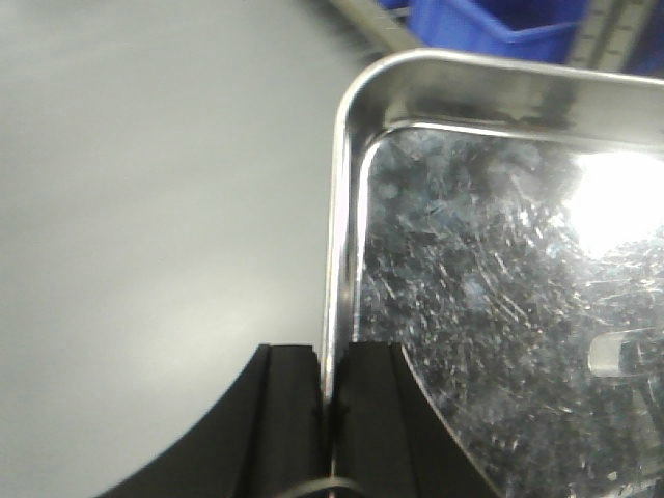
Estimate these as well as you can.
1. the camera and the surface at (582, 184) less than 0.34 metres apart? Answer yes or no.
Yes
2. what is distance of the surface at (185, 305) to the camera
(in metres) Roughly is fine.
1.30
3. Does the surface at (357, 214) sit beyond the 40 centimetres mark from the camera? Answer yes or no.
No
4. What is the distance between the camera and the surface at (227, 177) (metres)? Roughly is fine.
1.56
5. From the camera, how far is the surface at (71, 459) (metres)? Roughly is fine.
1.10
